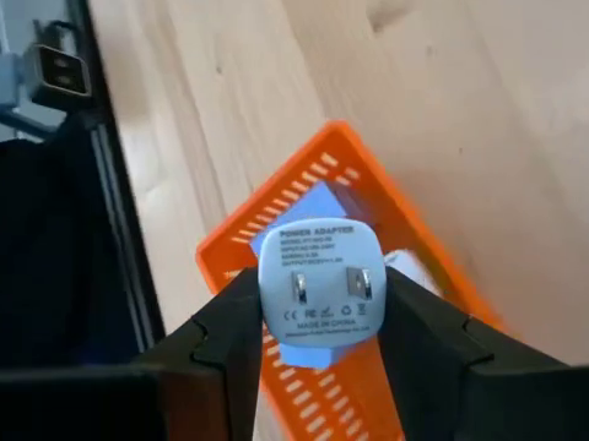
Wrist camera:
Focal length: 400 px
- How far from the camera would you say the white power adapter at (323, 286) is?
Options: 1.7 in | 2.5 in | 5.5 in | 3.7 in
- 3.7 in
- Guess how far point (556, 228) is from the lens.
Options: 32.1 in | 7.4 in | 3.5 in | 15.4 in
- 7.4 in
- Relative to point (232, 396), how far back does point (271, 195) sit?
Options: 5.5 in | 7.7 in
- 5.5 in
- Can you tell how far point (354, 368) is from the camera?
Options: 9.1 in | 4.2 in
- 9.1 in
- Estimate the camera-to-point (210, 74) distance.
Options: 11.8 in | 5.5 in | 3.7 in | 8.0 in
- 11.8 in
